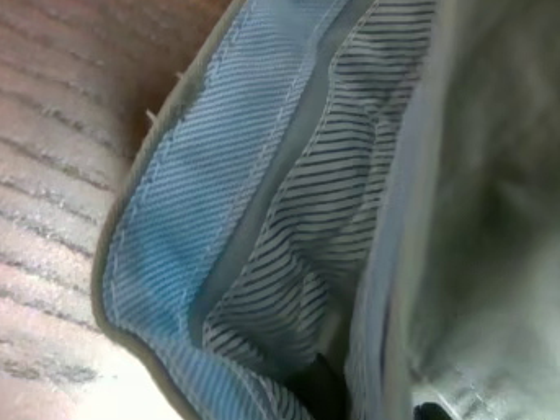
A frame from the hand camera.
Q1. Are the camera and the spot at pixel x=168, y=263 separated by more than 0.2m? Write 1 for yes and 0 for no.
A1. 0

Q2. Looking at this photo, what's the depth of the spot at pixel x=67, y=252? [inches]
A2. 4.4in

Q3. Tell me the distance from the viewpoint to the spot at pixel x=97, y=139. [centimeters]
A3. 10.7cm

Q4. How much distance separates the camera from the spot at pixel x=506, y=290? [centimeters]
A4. 12.2cm

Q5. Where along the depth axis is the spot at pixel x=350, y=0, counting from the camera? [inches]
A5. 4.0in

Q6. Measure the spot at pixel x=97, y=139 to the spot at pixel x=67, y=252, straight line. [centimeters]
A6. 2.4cm

